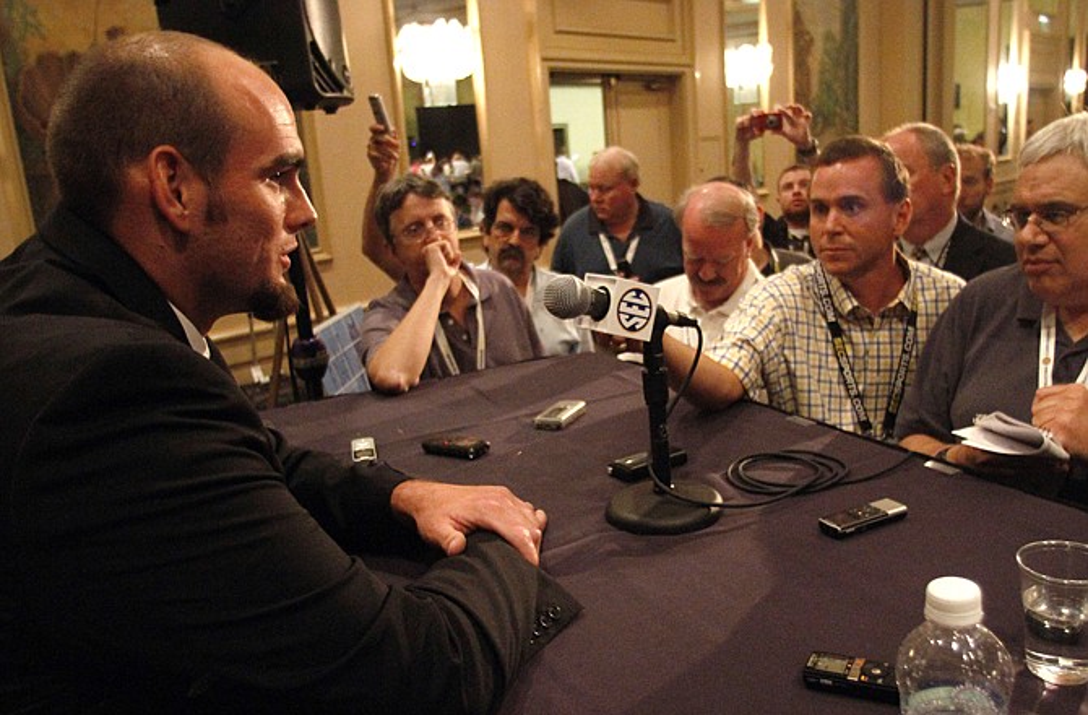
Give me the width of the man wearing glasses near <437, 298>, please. 0.53 m.
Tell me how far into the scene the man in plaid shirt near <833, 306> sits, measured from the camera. 2.46 m.
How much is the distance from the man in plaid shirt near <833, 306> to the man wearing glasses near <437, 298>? 0.96 m.
